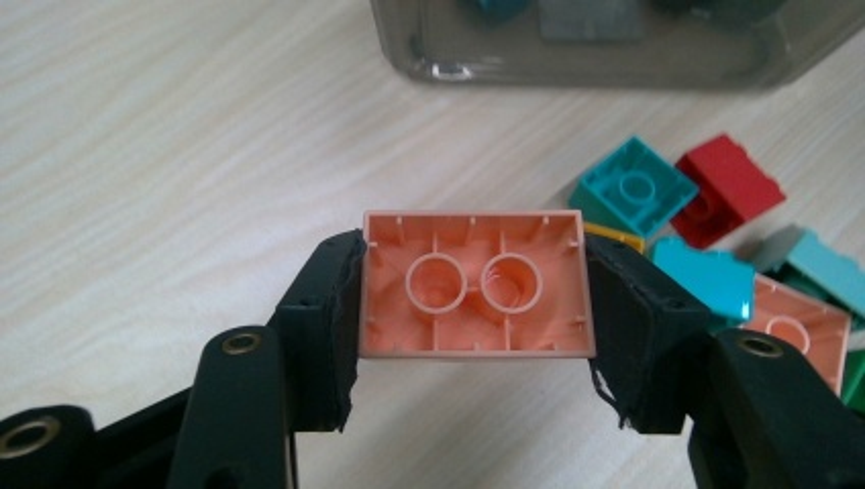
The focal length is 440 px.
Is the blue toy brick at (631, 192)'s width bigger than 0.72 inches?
yes

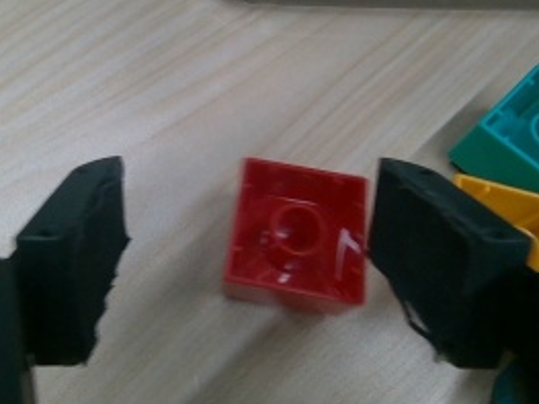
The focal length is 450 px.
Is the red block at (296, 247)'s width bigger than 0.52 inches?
yes

